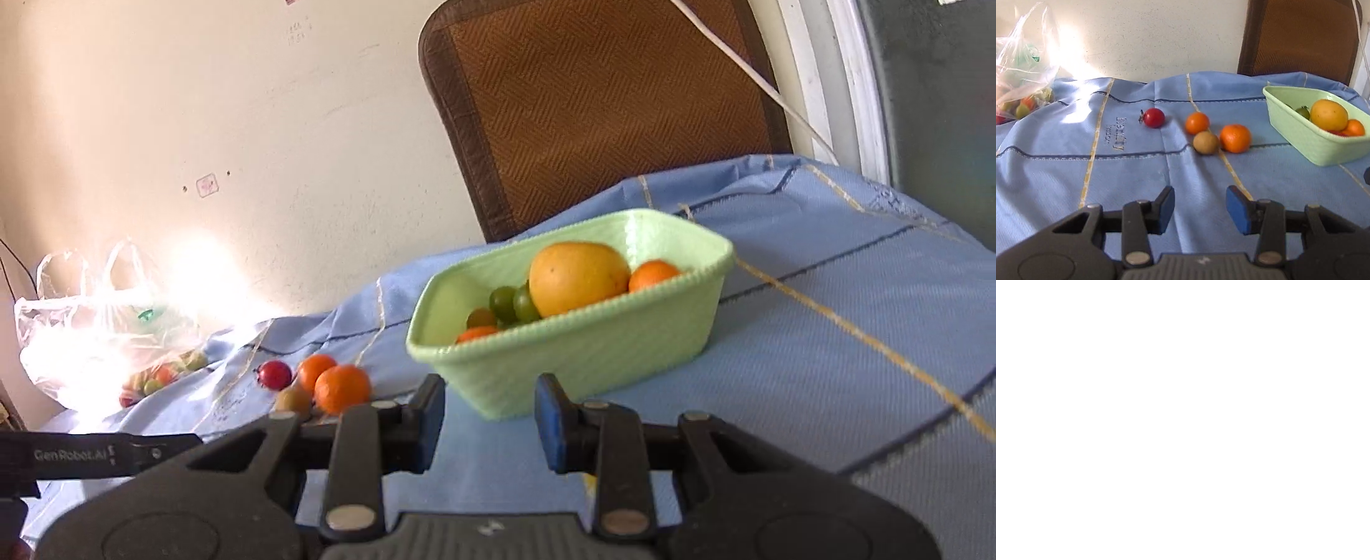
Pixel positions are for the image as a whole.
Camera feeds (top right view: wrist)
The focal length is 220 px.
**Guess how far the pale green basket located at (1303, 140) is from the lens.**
From where the picture was taken, the pale green basket located at (1303, 140) is about 26 centimetres away.

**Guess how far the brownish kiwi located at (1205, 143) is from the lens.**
From where the picture was taken, the brownish kiwi located at (1205, 143) is about 24 centimetres away.

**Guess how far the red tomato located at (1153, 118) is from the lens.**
From where the picture was taken, the red tomato located at (1153, 118) is about 29 centimetres away.

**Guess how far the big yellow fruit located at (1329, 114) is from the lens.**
From where the picture was taken, the big yellow fruit located at (1329, 114) is about 29 centimetres away.

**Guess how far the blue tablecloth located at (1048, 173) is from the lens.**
From where the picture was taken, the blue tablecloth located at (1048, 173) is about 19 centimetres away.

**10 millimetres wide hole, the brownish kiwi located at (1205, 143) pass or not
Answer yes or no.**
No

